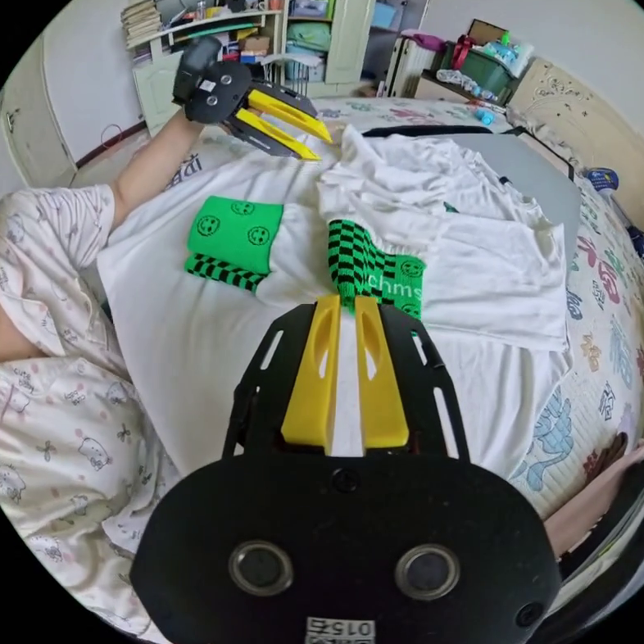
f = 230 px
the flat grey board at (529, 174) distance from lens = 0.489 metres
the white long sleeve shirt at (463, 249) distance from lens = 0.287 metres
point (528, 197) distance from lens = 0.374 metres
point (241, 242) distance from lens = 0.245 metres
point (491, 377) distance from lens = 0.222 metres
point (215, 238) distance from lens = 0.237 metres
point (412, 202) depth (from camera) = 0.329 metres
